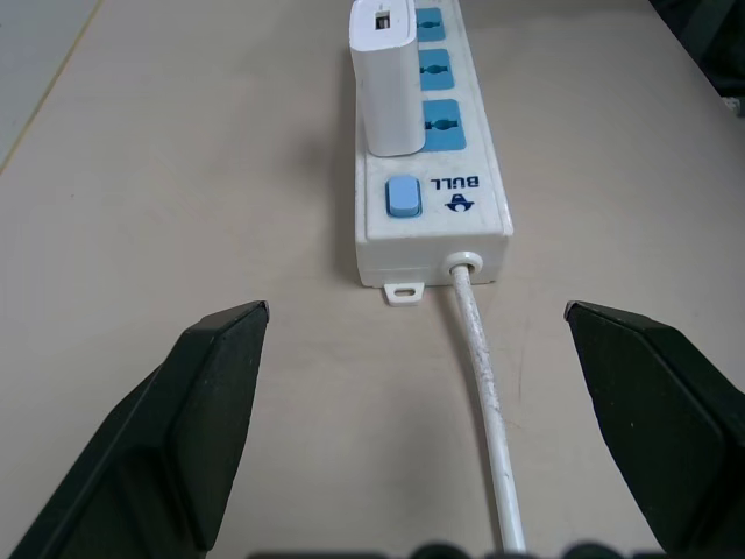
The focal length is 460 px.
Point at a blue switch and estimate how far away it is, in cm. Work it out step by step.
Position in the image: (402, 189)
Endpoints: (387, 196), (420, 196)
Apparent size = 420 - 387 = 33 px
Physical size ≈ 1.3 cm
Distance = focal length × physical size / apparent size = 460 × 1.3 / 33 = 18.1 cm
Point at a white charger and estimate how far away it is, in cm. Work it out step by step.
Position in the image: (384, 43)
Endpoints: (357, 79), (419, 74)
Apparent size = √((419 - 357)² + (79 - 74)²) = 62 px
Physical size ≈ 2.2 cm
Distance = focal length × physical size / apparent size = 460 × 2.2 / 62 = 16.3 cm
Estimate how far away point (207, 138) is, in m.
0.242
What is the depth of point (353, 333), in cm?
18.0
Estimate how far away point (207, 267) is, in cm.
19.7
